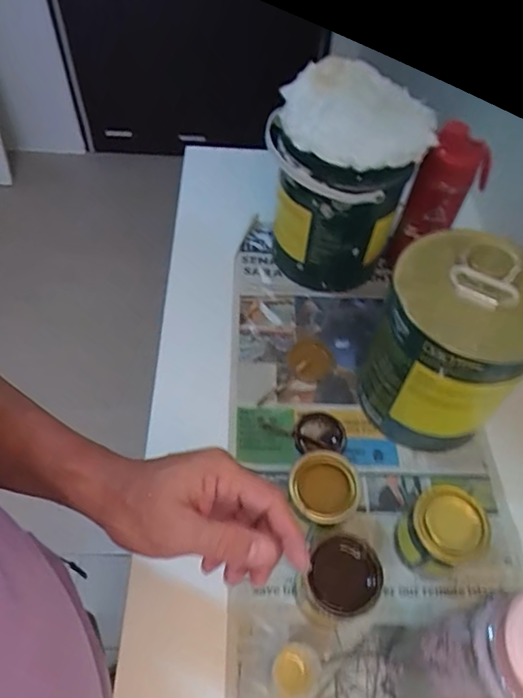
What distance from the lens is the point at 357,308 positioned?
0.710m

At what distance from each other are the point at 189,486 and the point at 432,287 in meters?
0.301

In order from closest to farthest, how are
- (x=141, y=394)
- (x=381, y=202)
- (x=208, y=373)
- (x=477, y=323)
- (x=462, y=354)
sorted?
(x=462, y=354) → (x=477, y=323) → (x=381, y=202) → (x=208, y=373) → (x=141, y=394)

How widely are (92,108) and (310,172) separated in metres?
1.345

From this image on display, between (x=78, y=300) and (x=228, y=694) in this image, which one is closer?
(x=228, y=694)

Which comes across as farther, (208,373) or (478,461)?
(208,373)

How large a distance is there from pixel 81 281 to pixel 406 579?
5.256ft

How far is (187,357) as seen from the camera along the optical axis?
1.188 metres

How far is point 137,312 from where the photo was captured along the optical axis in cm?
178.1

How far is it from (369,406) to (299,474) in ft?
0.499

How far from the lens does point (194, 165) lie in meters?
0.991

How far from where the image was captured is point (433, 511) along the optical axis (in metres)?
0.490

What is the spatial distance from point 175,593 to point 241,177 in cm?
60.4

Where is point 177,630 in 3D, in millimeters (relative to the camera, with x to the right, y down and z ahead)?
(-80, 266, 491)

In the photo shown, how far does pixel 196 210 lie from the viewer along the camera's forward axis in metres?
1.030

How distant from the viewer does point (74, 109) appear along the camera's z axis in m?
1.662

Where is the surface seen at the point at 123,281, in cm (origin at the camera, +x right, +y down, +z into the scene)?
(-47.4, -23.2, 178.4)

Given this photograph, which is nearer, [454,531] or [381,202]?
[454,531]

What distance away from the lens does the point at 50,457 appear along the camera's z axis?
349 millimetres

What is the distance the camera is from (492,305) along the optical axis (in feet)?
1.589

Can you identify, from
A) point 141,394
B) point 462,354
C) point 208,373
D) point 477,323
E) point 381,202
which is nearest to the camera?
point 462,354

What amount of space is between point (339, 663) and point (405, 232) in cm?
49.7

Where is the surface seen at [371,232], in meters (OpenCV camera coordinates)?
(0.132, -0.139, 0.621)
